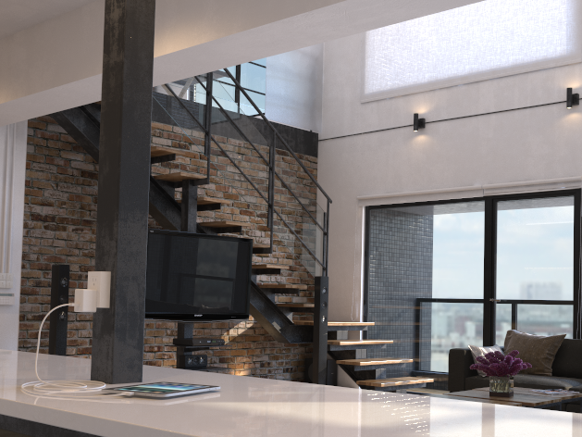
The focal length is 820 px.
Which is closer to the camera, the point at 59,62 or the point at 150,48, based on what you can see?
the point at 150,48

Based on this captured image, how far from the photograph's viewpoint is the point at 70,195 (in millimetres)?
7377

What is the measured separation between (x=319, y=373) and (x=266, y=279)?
1.47m

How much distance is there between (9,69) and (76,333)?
2.66 m

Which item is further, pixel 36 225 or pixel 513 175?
pixel 513 175

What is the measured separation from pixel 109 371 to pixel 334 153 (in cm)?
759

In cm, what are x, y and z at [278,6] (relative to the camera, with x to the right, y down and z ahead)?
(-6, -97, 383)

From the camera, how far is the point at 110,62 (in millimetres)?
2277

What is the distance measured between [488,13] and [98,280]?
275 inches

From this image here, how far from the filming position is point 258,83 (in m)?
9.27

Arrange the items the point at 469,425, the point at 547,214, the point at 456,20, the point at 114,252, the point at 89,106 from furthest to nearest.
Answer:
the point at 456,20 → the point at 547,214 → the point at 89,106 → the point at 114,252 → the point at 469,425

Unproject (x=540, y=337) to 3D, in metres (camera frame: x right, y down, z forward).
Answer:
(2.15, 1.02, 6.94)

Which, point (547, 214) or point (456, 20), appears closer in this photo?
point (547, 214)

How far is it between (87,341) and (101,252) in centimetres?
543

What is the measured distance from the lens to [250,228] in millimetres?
8919

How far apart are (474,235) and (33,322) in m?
4.28

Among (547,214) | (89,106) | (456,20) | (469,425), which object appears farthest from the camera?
(456,20)

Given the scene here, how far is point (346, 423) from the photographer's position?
4.98 ft

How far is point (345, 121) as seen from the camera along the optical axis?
31.2 ft

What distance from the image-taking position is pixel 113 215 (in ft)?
7.24

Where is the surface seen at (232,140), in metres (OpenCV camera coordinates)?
(-0.53, -0.70, 7.50)

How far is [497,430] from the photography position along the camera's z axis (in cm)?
147

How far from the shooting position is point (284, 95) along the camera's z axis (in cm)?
933
